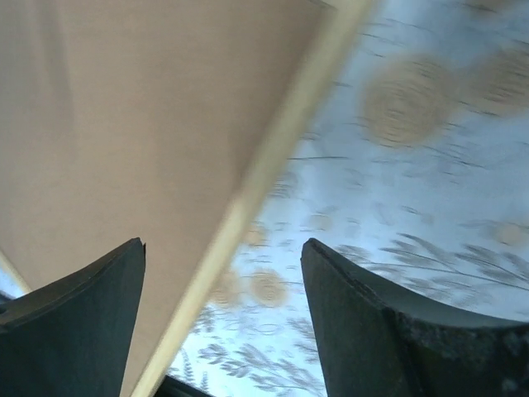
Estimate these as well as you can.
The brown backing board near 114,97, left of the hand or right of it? left
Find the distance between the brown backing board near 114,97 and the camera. 266 millimetres
